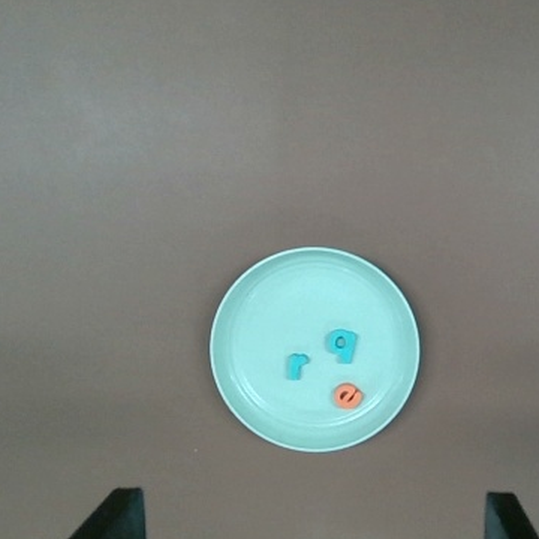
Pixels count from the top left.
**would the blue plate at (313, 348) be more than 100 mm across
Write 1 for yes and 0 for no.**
1

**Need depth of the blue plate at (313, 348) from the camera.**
57.0 cm

